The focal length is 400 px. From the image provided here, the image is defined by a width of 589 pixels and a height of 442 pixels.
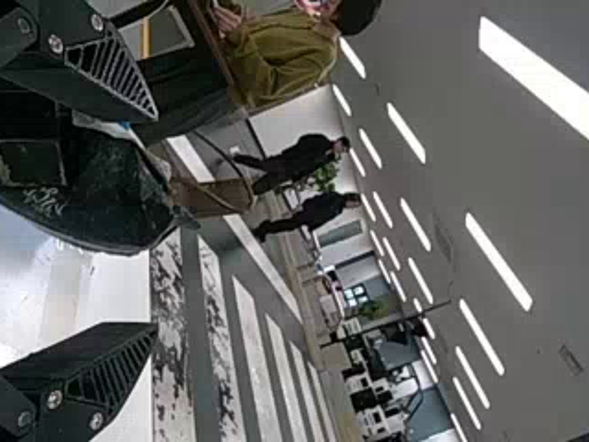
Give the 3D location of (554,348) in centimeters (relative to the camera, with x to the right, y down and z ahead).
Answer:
(264.2, 130.0, 400.0)

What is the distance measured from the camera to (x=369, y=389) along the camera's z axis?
819.1cm

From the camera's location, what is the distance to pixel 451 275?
654.6 cm

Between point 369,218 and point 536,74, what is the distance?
640.1cm

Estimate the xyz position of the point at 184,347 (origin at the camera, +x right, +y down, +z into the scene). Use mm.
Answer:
(-662, 763, 2423)

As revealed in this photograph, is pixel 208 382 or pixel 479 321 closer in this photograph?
pixel 208 382

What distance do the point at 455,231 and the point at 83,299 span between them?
5.72 meters

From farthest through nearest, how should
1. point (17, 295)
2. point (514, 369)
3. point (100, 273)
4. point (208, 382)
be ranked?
point (514, 369), point (208, 382), point (100, 273), point (17, 295)

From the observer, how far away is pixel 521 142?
322.9 cm

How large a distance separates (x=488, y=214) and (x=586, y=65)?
7.446 ft

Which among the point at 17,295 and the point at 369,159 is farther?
the point at 369,159

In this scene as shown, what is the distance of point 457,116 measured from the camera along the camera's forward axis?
4244mm

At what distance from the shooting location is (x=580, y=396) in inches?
150.15

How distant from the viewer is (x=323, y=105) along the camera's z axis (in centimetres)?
861.1

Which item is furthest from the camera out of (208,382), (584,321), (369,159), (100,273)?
(369,159)

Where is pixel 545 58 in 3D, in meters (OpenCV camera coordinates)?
(1.647, -1.070, 2.577)

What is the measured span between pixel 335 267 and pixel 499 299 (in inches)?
165.64

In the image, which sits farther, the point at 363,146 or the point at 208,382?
the point at 363,146

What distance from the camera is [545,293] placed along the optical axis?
374.7cm

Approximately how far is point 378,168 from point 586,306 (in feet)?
16.90

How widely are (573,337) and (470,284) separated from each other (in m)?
2.37

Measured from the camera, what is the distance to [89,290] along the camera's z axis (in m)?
0.54

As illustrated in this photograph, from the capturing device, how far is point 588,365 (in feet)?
11.39
